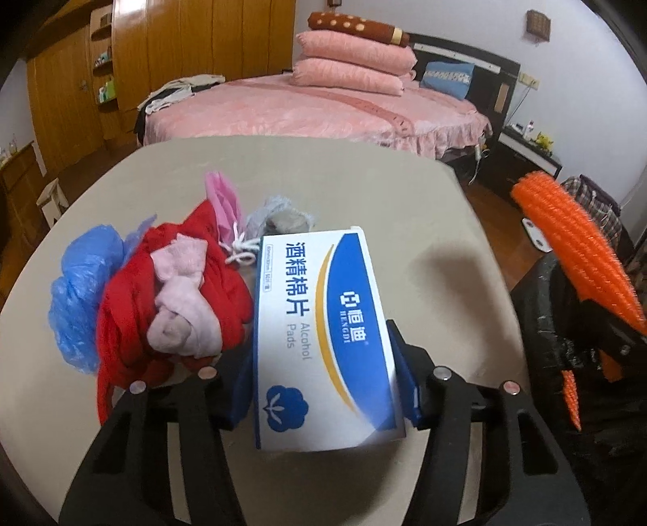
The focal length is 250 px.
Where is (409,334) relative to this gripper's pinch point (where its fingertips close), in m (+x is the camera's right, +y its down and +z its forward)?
(0.053, 0.008, 0.015)

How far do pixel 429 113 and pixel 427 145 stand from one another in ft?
0.746

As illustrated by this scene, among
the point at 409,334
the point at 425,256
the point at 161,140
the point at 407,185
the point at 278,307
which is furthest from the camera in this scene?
the point at 161,140

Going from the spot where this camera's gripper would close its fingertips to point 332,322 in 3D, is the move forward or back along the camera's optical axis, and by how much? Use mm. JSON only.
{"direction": "back", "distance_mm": 31}

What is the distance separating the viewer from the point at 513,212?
1265mm

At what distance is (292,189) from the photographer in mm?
247

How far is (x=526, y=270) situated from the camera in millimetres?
918

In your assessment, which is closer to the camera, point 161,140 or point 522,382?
point 522,382

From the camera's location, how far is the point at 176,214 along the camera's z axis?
211 millimetres

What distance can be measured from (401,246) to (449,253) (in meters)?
0.047

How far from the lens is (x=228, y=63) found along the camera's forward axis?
2079 millimetres

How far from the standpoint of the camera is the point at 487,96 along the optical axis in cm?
123.7

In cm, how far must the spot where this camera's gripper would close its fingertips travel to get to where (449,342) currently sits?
8.3

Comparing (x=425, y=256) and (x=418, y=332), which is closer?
(x=418, y=332)

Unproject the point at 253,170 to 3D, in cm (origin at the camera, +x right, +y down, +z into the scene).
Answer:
(-8.6, -11.3, 27.2)

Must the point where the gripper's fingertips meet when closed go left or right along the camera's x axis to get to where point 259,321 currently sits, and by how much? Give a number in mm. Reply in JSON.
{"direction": "left", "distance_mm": 27}

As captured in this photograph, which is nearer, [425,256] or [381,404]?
[381,404]

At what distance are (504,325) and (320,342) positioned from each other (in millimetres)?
150

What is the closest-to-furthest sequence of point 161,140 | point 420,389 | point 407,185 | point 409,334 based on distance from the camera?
point 420,389
point 409,334
point 407,185
point 161,140

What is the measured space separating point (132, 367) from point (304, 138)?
368 mm

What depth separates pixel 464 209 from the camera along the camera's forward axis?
10.05 inches

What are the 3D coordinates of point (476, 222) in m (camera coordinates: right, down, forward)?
(0.171, -0.049, 0.242)

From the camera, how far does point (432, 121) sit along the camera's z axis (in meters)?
0.851

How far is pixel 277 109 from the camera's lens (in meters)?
0.656

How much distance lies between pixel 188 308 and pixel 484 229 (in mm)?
1343

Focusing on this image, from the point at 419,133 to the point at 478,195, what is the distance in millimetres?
820

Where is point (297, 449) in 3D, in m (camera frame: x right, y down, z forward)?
(-0.010, 0.064, 0.069)
